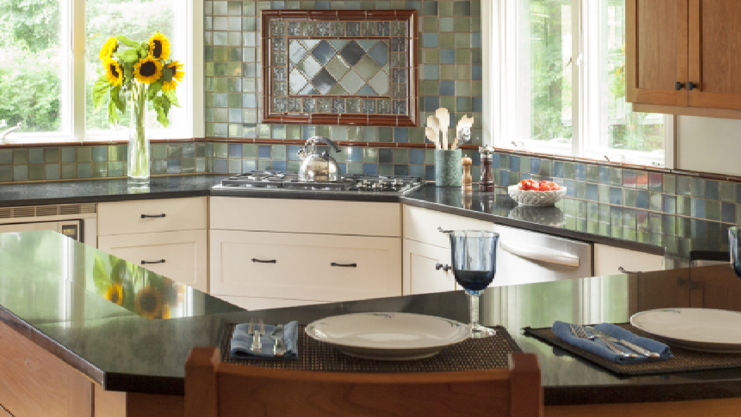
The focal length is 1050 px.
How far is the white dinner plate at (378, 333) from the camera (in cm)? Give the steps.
Edge pixels: (306, 334), (471, 334)
Physical span parallel to the image plane: about 26.9 cm
Span in the image = 471 - 306 = 165 px
Depth = focal length * physical span / span in the image = 1050 * 26.9 / 165 = 171.2 cm
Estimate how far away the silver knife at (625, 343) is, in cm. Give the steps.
Edge pixels: (584, 326), (658, 358)
Physical span parallel to the image plane: about 12.9 cm
Span in the image = sqrt((658 - 584)^2 + (358 - 326)^2) = 81 px
Depth = focal length * physical span / span in the image = 1050 * 12.9 / 81 = 167.2 cm
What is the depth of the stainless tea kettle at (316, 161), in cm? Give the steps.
Edge pixels: (319, 136), (319, 181)
Physical span parallel to the image plane: about 22.2 cm
Span in the image = 181 - 136 = 45 px
Depth = focal length * physical span / span in the image = 1050 * 22.2 / 45 = 518.0 cm
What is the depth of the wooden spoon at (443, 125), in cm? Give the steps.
Edge pixels: (441, 107), (447, 149)
Physical span parallel to the image plane: about 20.6 cm
Span in the image = sqrt((447 - 441)^2 + (149 - 107)^2) = 42 px
Depth = focal length * physical span / span in the image = 1050 * 20.6 / 42 = 515.0 cm
